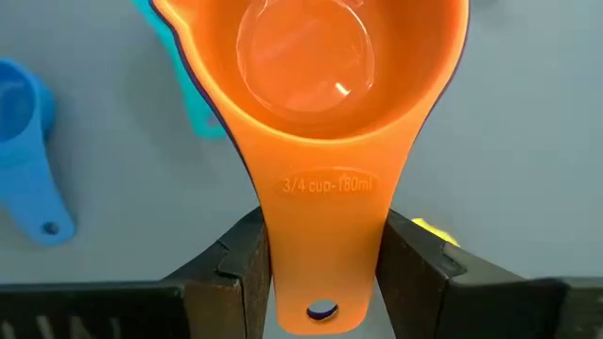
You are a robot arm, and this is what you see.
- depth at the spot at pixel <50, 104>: 0.24 m
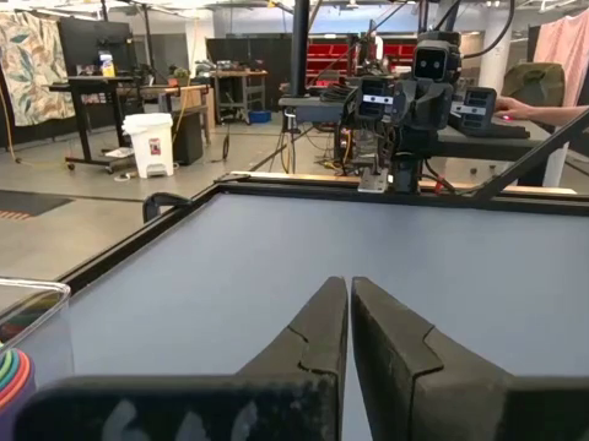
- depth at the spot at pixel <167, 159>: 4.11 m
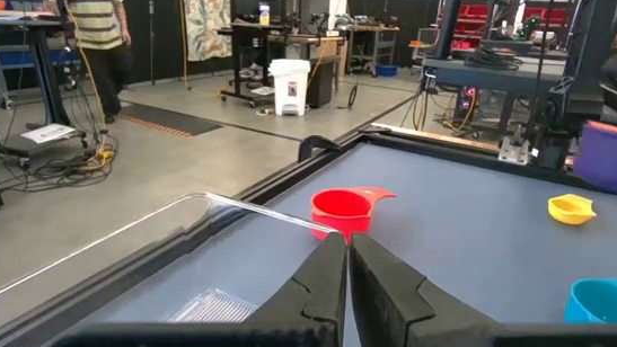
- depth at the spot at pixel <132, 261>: 0.36 m
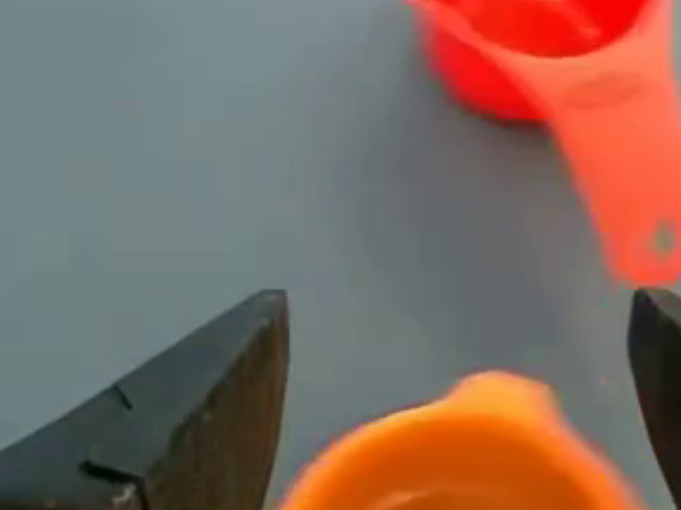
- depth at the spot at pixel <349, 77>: 0.28 m
